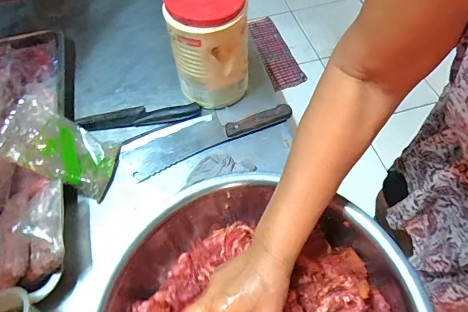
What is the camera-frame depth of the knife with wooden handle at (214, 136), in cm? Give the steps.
Edge pixels: (132, 172), (290, 106)
Real span parallel to the image plane: about 32.7 cm
Apparent span = sqrt((290 - 132)^2 + (172 - 106)^2) = 171 px
Focal length: about 360 px
Depth = focal length * real span / apparent span = 360 * 32.7 / 171 = 68.8 cm
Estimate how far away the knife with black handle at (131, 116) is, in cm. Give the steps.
Edge pixels: (76, 123), (201, 110)
Real span parallel to the image plane: about 24.6 cm
Apparent span = sqrt((201 - 76)^2 + (123 - 110)^2) = 126 px
Depth = focal length * real span / apparent span = 360 * 24.6 / 126 = 70.3 cm
